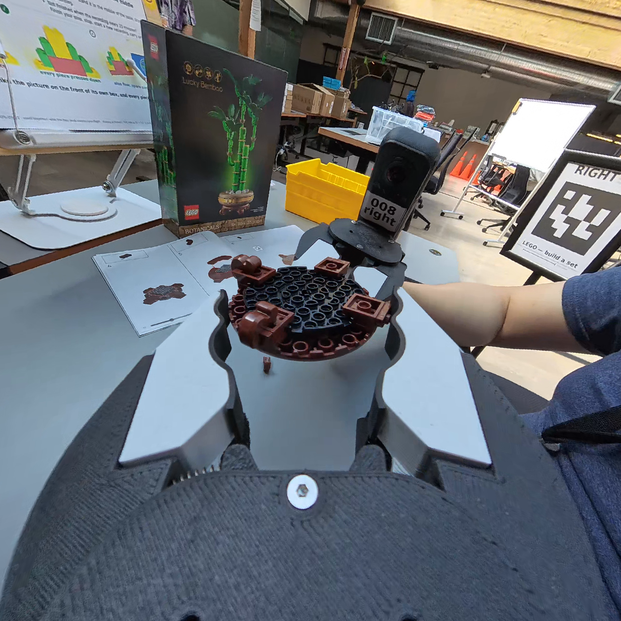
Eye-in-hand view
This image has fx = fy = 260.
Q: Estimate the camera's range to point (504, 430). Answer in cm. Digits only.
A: 6.4
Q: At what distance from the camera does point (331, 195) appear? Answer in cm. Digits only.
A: 60.6
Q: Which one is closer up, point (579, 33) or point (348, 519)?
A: point (348, 519)
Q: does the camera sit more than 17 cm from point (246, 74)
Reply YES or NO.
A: YES
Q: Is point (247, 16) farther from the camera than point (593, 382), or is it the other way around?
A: point (247, 16)
